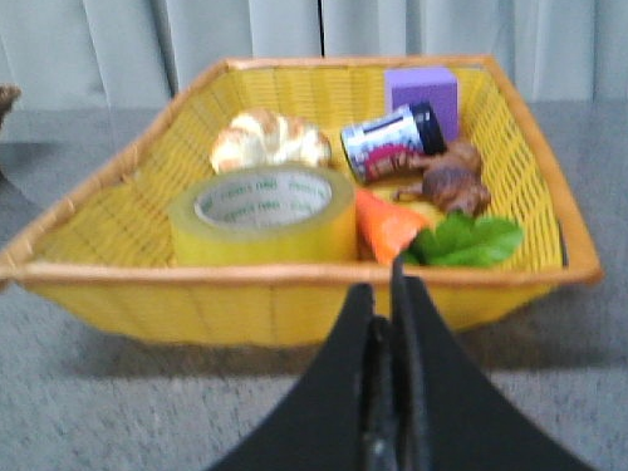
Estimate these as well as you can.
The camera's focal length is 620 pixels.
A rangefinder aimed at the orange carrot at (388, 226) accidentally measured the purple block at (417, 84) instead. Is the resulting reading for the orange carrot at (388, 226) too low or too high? Too high.
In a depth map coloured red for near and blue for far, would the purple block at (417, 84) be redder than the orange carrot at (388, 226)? No.
